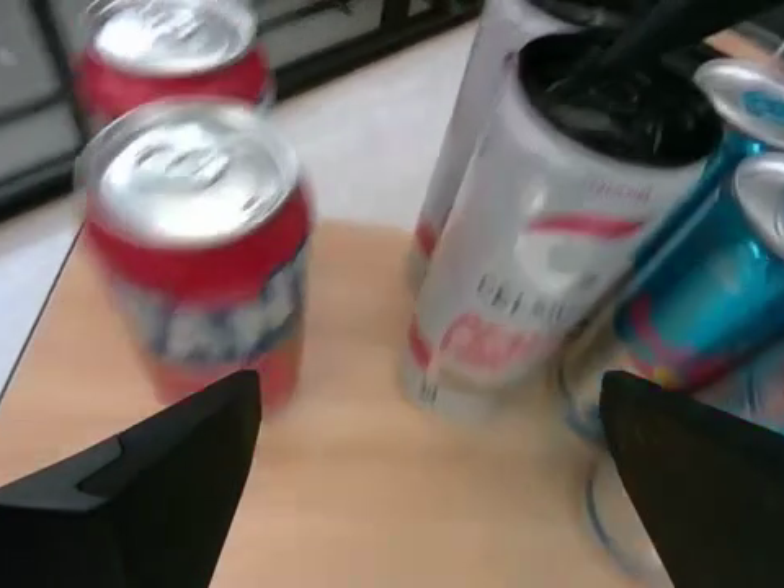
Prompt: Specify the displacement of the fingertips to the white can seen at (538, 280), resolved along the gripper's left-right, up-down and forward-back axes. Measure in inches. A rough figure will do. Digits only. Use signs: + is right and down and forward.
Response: (1, 0, 2)

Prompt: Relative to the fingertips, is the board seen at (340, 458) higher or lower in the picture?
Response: lower

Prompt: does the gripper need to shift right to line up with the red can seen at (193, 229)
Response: nope

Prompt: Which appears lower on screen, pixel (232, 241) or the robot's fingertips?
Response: the robot's fingertips

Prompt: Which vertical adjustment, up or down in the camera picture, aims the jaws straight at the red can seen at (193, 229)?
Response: up

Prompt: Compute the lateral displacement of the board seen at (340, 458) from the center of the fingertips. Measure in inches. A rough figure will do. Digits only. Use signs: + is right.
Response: -1

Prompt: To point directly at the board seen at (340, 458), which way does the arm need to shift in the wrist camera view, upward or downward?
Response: down

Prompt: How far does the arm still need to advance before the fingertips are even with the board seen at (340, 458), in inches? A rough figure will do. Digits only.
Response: 4

